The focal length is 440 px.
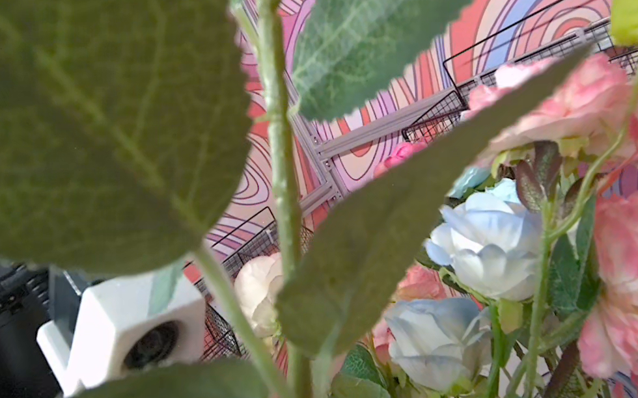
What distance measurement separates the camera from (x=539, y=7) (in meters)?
0.603

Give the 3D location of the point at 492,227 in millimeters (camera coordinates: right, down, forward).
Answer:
(87, 14, 227)

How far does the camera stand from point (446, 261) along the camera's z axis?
0.853ft

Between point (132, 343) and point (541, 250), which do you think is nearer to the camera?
point (132, 343)

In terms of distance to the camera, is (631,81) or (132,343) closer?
(132,343)

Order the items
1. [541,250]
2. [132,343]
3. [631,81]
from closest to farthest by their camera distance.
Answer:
[132,343] → [631,81] → [541,250]

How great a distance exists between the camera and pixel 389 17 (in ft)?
0.261

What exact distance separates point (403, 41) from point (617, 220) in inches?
5.77

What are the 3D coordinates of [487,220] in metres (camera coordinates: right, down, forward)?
(0.086, 0.010, 0.230)

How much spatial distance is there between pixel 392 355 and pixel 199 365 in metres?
0.229

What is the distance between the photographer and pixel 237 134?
0.066 metres

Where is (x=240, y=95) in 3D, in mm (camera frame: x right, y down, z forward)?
(-12, -14, 64)

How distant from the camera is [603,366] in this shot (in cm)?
17.4

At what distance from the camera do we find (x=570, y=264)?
0.191 meters

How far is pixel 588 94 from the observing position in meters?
0.170

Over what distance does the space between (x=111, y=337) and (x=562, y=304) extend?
178 millimetres

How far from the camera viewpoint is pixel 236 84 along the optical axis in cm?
6.3

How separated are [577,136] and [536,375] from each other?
11.2 cm

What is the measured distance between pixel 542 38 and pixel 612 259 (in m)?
0.540

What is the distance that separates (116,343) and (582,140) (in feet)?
0.588

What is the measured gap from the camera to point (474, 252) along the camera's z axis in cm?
22.9

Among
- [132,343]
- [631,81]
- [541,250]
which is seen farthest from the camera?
[541,250]
